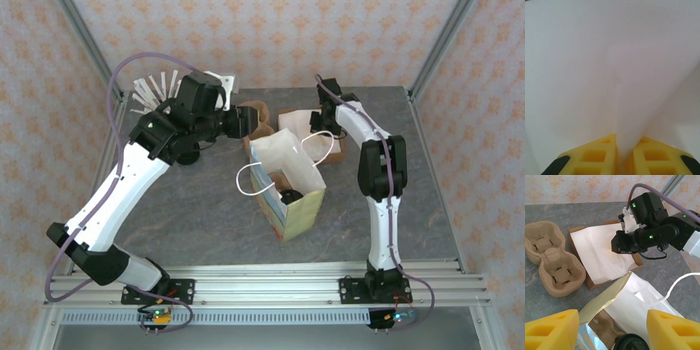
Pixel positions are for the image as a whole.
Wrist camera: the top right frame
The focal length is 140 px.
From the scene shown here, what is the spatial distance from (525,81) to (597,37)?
71 mm

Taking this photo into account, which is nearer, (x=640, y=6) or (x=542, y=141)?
(x=640, y=6)

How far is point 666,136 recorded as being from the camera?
10.2cm

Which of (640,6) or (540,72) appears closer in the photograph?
(640,6)

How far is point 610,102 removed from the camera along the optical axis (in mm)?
108

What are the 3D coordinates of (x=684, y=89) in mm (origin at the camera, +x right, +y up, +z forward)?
(51, -1, 96)

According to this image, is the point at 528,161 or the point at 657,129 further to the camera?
the point at 528,161

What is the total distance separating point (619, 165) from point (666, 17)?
9.7 centimetres

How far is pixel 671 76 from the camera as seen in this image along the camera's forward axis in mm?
97

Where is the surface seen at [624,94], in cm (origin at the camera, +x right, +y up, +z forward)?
(0.9, -0.5, 10.4)

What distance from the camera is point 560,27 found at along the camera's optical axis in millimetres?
112

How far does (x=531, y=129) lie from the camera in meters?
0.126

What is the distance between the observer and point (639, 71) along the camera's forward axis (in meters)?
0.101

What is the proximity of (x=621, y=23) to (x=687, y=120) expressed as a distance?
84mm

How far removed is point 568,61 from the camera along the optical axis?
0.113m

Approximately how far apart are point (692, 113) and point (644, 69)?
0.153 ft

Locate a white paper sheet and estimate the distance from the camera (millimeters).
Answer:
(616, 55), 104 millimeters

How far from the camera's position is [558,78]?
116 millimetres
